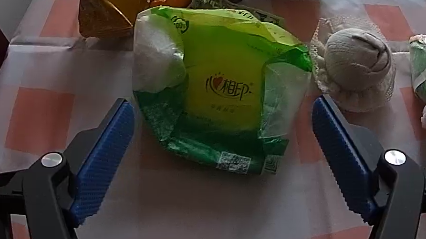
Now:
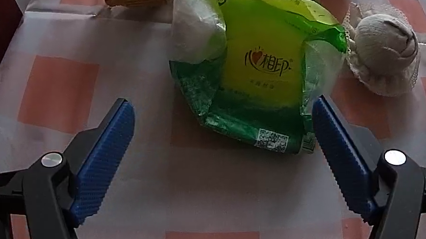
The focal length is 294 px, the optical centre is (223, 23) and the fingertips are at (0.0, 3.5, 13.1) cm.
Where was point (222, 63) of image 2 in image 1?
[184, 90]
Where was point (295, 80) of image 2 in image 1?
[255, 104]
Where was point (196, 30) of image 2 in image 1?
[154, 61]
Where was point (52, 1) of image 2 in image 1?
[33, 34]
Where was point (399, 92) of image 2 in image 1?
[373, 106]
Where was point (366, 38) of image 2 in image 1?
[334, 54]
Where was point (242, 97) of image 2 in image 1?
[204, 122]
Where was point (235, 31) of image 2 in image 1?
[196, 58]
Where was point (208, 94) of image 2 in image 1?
[170, 121]
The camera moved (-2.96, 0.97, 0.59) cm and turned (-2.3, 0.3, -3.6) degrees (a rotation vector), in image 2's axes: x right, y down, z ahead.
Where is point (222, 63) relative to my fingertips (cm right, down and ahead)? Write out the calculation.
Same point in image 1: (184, 90)
Lens distortion: small
Without the rotation = (184, 90) rotated by (2.3, -0.3, 3.6) degrees = (179, 75)
Shift in x = 179 - 222 = -43 px
Pixels from centre = 179 - 223 = -44 px
Depth = (focal length * move right - pixels from centre * move ahead) / shift = (294 * (-2.96) - (-44) * 0.59) / (-43) = (-870.24 - (-25.96)) / (-43) = -844.28 / (-43) = 19.6 cm
Right of the camera = (x - centre x) * depth / focal length = (222 - 223) * 19.6 / 294 = -0.1 cm
Down from the camera = (y - centre y) * depth / focal length = (63 - 23) * 19.6 / 294 = 2.7 cm
Offset = (right, down, depth) - fingertips = (-0.1, 2.7, 19.6) - (0.0, 3.5, 13.1) = (-0.1, -0.8, 6.5) cm
Would closing now pinch that exact spot? no
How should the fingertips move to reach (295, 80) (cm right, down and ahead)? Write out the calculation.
Same point in image 1: (255, 104)
Lens distortion: small
Without the rotation = (255, 104) rotated by (2.3, -0.3, 3.6) degrees = (248, 93)
Shift in x = 248 - 295 = -47 px
Pixels from centre = 248 - 223 = 25 px
Depth = (focal length * move right - pixels from centre * move ahead) / shift = (294 * (-2.96) - 25 * 0.59) / (-47) = (-870.24 - 14.75) / (-47) = -884.99 / (-47) = 18.8 cm
Right of the camera: about 4.8 cm
Down from the camera: about 3.8 cm
Offset = (right, down, depth) - fingertips = (4.8, 3.8, 18.8) - (0.0, 3.5, 13.1) = (4.8, 0.3, 5.7) cm
Would closing now pinch that exact spot? no
